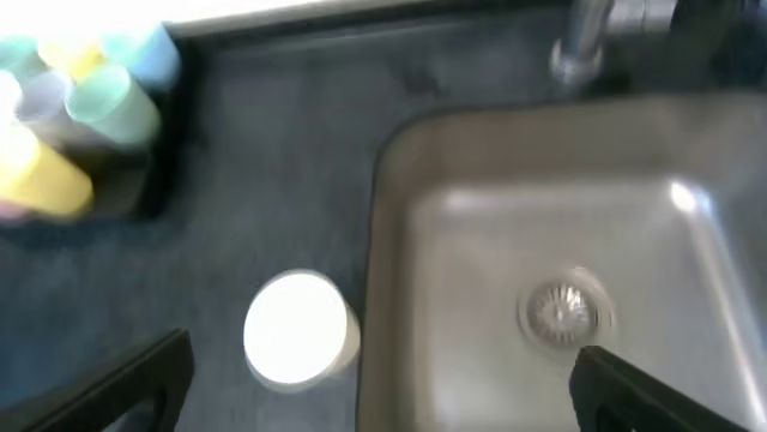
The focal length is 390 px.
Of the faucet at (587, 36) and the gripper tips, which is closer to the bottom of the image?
The gripper tips are closer to the bottom edge than the faucet at (587, 36).
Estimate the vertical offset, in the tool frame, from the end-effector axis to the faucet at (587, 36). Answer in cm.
The gripper should go 5.3 cm up.
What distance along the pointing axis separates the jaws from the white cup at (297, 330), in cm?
13.5 cm or so.
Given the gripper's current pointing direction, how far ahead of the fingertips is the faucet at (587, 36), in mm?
About 369 mm along the axis.
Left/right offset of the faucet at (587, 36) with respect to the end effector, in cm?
Best guess: 20.1 cm right.
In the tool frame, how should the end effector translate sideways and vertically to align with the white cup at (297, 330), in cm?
It's 6.2 cm left and 12.2 cm down.
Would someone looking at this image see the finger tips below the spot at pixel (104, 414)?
No.
